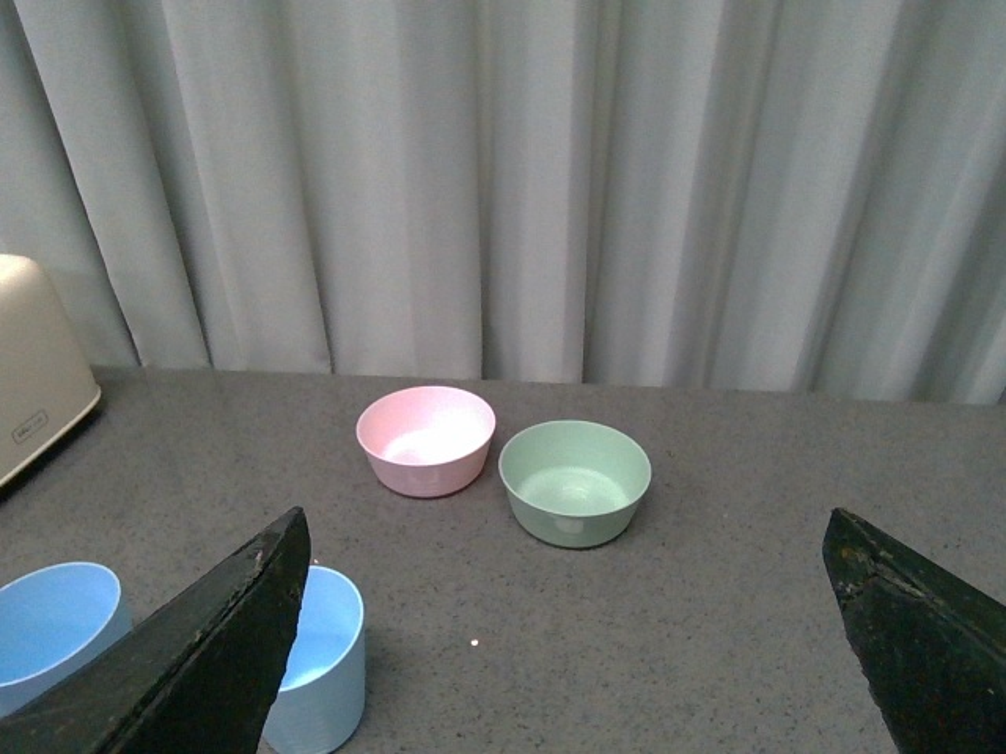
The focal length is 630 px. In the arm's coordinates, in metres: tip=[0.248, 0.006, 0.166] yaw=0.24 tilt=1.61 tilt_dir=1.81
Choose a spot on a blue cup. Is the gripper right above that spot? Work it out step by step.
Blue cup: at (65, 611)
Where the gripper would land: below the image
Offset right in the image ≈ -0.267 m
Offset up in the image ≈ 0.175 m
Image right, in the arm's axes = (cos(yaw), sin(yaw)) = (cos(0.24), sin(0.24)) = (0.971, 0.238)
Image up, in the arm's axes = (-sin(yaw), cos(yaw)) = (-0.238, 0.971)
Move = offset right × image right + offset up × image up = -0.267 × (0.971, 0.238) + 0.175 × (-0.238, 0.971) = (-0.301, 0.106) m
Target = tip + move = (0.248, 0.006) + (-0.301, 0.106) = (-0.053, 0.112) m
Length of the move = √((-0.301)² + 0.106²) = 0.319 m
Lined up (within 0.02 m)? 0.319 ≥ 0.02, so no
